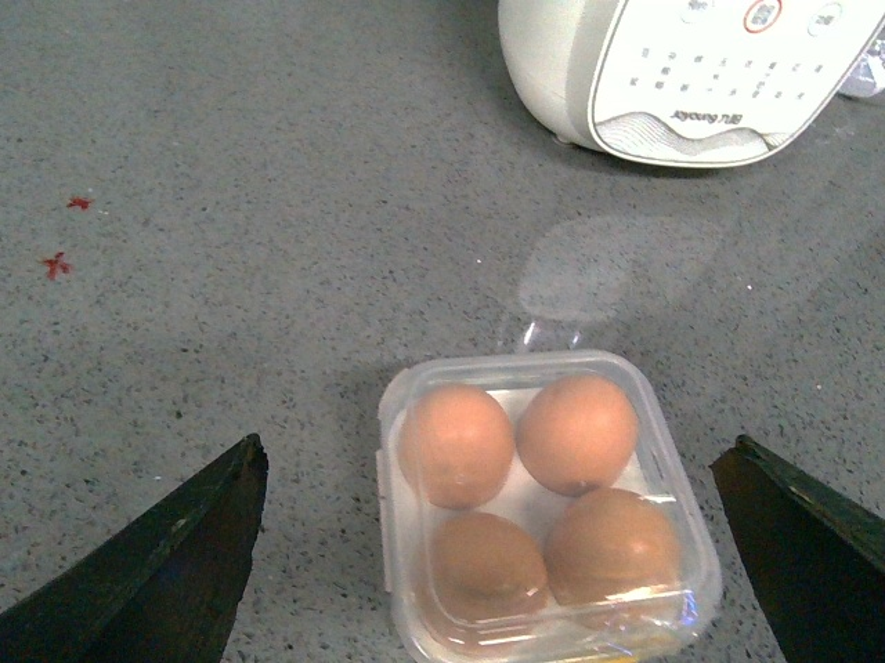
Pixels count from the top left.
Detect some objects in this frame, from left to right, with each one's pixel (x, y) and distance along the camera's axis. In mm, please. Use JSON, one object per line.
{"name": "brown egg", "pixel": [457, 442], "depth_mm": 181}
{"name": "brown egg", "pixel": [483, 567], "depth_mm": 161}
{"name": "brown egg", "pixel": [578, 434], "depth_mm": 191}
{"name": "brown egg", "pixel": [611, 543], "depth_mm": 167}
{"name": "clear plastic container", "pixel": [639, 623], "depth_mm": 163}
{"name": "white appliance", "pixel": [685, 83], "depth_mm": 311}

